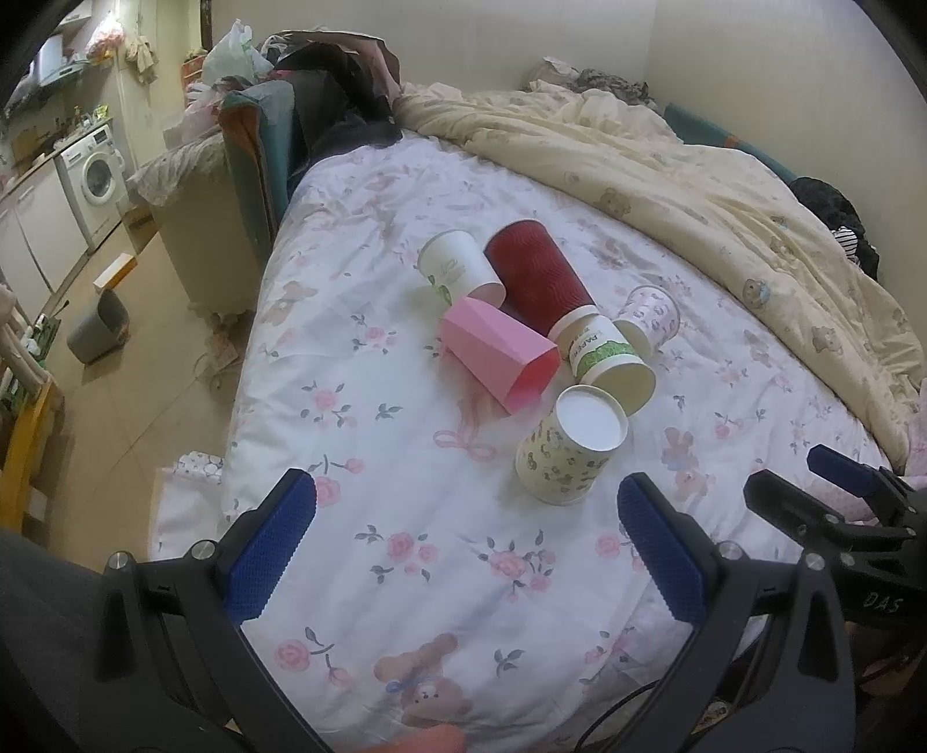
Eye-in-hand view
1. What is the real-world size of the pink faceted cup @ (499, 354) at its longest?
10.9 cm
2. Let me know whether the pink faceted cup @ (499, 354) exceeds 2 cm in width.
yes
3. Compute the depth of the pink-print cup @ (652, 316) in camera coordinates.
31.7 cm
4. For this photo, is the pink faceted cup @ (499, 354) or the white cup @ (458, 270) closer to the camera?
the pink faceted cup
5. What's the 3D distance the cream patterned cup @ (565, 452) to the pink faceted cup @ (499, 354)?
9.2 cm
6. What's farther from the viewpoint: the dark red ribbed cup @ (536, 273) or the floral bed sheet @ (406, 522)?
the dark red ribbed cup
